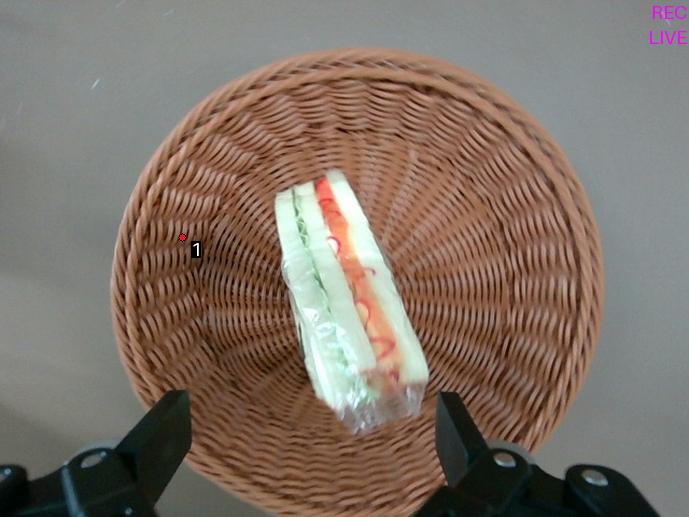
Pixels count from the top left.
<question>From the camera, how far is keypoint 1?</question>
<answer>~27.0 cm</answer>
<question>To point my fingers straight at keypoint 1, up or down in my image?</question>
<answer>up</answer>
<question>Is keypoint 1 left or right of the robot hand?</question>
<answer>left</answer>
